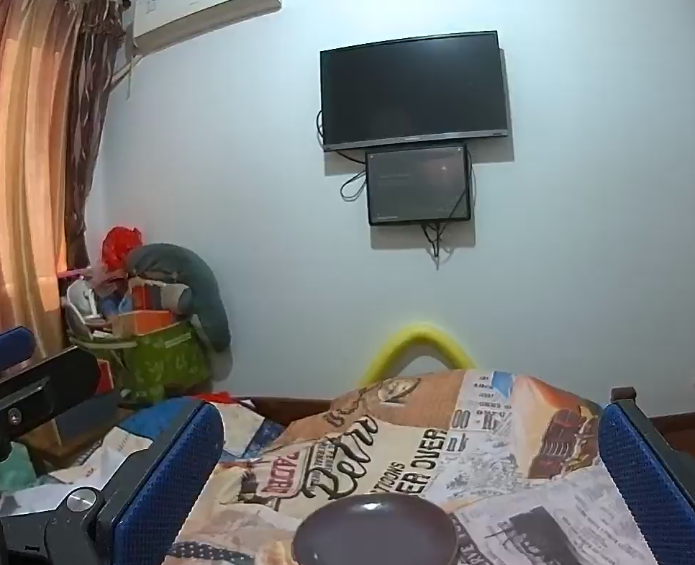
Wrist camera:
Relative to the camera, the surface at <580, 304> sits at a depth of 5.2 ft.
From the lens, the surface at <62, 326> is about 5.8 ft away.
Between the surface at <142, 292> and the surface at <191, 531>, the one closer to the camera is the surface at <191, 531>.
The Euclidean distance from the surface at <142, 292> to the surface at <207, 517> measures 4.7 ft.
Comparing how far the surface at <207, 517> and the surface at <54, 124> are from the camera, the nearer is the surface at <207, 517>.
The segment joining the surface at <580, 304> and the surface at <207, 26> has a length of 7.0 ft.
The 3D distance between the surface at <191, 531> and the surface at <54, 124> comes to 6.9 ft.
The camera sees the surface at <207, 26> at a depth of 6.2 ft.
